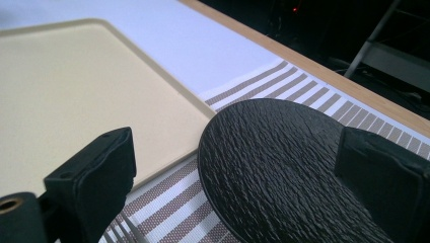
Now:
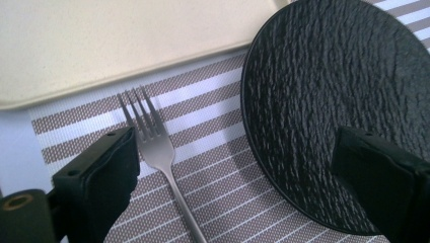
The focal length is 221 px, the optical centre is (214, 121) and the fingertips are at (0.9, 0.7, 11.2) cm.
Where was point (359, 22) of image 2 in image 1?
[269, 110]
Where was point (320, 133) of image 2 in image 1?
[281, 194]
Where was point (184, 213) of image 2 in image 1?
out of view
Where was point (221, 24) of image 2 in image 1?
[172, 142]
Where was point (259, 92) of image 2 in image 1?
[217, 179]
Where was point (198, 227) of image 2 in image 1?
out of view
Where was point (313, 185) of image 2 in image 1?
[297, 242]
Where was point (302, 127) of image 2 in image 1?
[264, 195]
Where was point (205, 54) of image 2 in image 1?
[165, 166]
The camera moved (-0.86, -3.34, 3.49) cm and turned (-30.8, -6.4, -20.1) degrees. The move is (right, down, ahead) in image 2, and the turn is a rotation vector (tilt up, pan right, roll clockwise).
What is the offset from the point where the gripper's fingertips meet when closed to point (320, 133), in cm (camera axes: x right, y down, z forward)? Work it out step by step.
In image 1: (281, 194)
Lens distortion: small
With the camera's turn undone = (281, 194) rotated by (30.8, 6.4, 20.1) degrees = (296, 97)
Shift in y = 97 - 133 = -36 px
Pixels from centre = 97 - 121 = -24 px
Depth = (focal length · move down - pixels from centre · move ahead) / shift = (221 · (-3.34) - (-24) · 3.49) / (-36) = (-738.14 - (-83.76)) / (-36) = -654.38 / (-36) = 18.2 cm
Right of the camera = (x - centre x) · depth / focal length = (320 - 214) · 18.2 / 221 = 8.7 cm
Down from the camera = (y - centre y) · depth / focal length = (133 - 121) · 18.2 / 221 = 1.0 cm
From the fingertips = (right, down, depth) - fingertips = (8.7, 1.0, 18.2) - (0.9, 0.7, 11.2) = (7.8, 0.3, 7.0) cm
Would closing now pinch that exact spot? no
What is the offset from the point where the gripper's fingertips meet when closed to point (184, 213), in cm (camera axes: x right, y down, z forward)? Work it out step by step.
In image 1: out of view, so can't triangulate
Depth by eye ≈ 16.4 cm
Right of the camera = (x - centre x) · depth / focal length = (184 - 214) · 16.4 / 221 = -2.2 cm
Down from the camera = (y - centre y) · depth / focal length = (213 - 121) · 16.4 / 221 = 6.8 cm
From the fingertips = (right, down, depth) - fingertips = (-2.2, 6.8, 16.4) - (0.9, 0.7, 11.2) = (-3.1, 6.1, 5.2) cm
Would closing now pinch that exact spot? no
